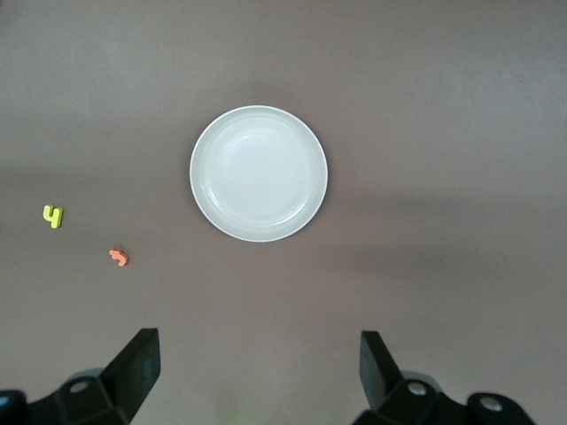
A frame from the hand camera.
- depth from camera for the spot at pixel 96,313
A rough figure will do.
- 586 mm.
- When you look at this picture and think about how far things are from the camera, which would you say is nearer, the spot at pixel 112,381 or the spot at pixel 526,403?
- The spot at pixel 112,381.
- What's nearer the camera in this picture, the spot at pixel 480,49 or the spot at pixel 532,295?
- The spot at pixel 480,49.
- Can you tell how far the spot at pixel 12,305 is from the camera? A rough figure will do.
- 582 mm.
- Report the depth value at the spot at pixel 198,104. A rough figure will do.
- 493 mm.
